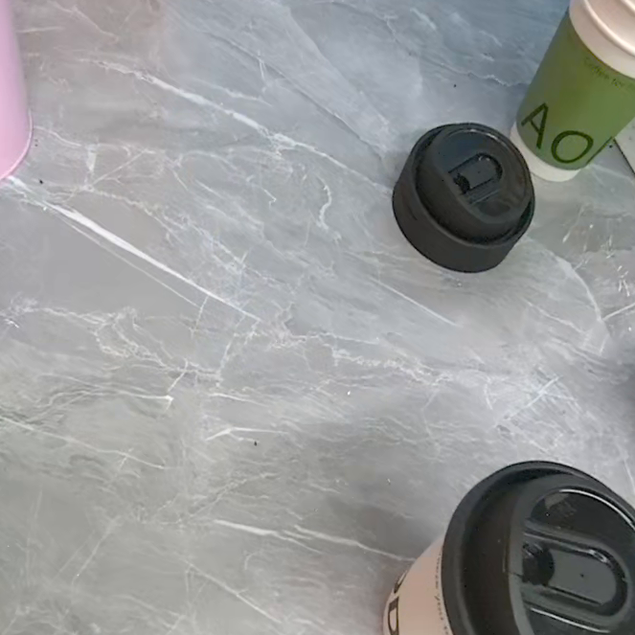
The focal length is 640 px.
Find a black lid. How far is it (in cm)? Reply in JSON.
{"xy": [463, 197], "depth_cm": 39.2}
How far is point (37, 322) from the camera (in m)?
0.34
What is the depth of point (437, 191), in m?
0.40
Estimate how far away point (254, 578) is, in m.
0.32
